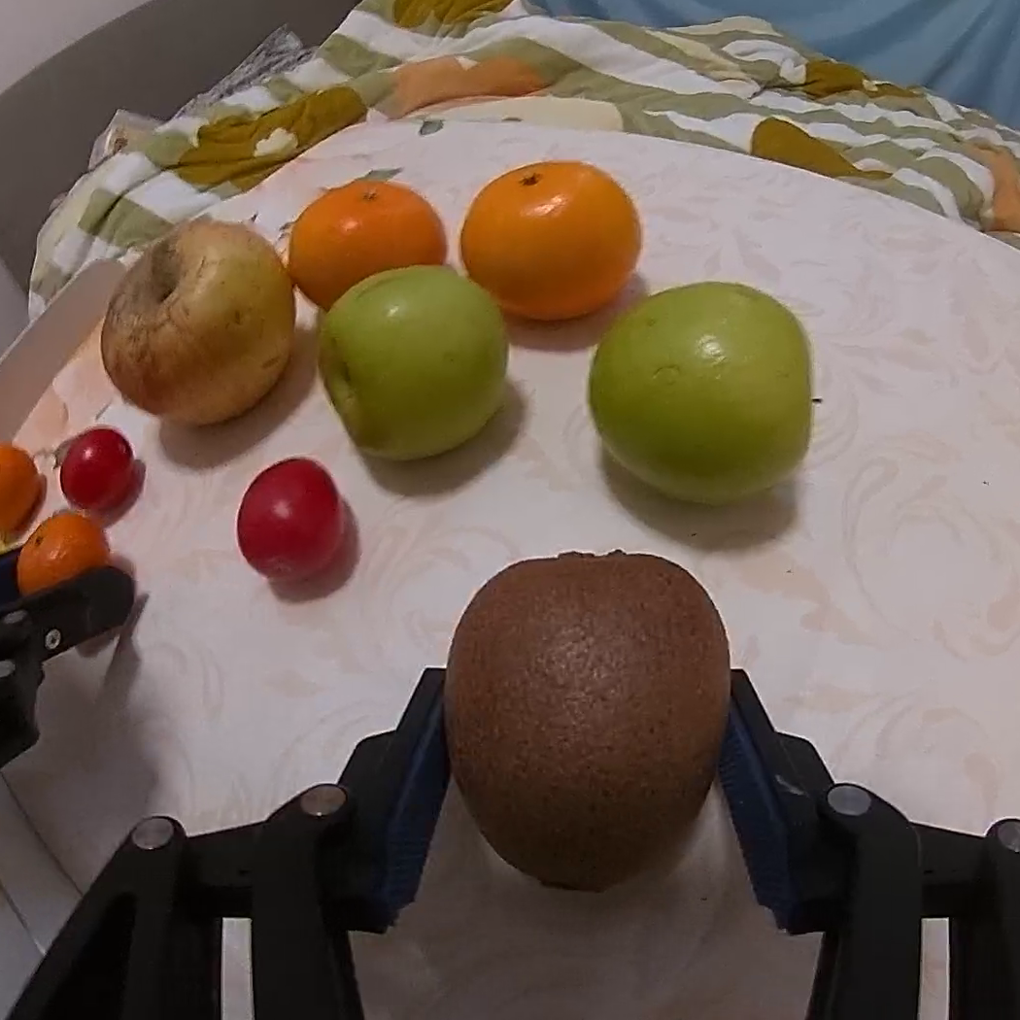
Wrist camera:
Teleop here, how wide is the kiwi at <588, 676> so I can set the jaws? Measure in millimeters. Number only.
49
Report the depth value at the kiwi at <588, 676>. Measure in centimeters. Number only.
9.3
